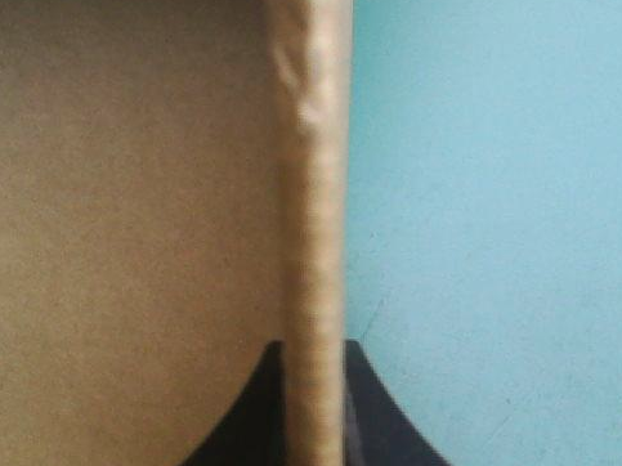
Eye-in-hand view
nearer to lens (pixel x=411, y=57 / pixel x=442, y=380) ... pixel x=442, y=380
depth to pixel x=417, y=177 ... 37 cm
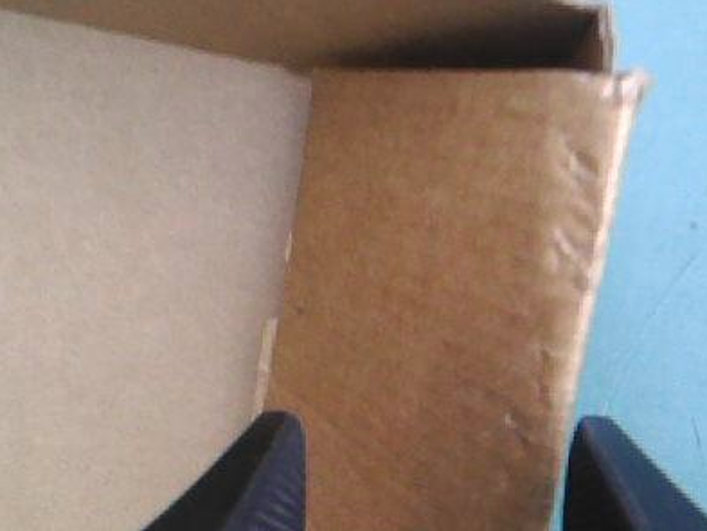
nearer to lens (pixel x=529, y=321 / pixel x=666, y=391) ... pixel x=529, y=321
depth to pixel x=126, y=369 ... 24 cm
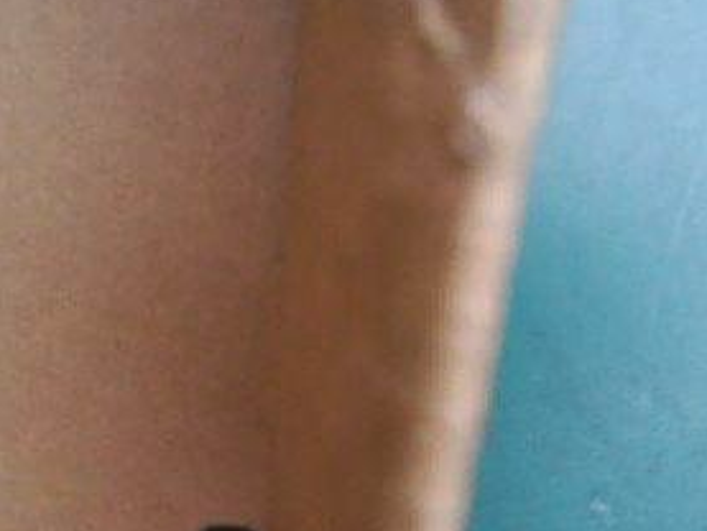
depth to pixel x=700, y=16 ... 16 cm
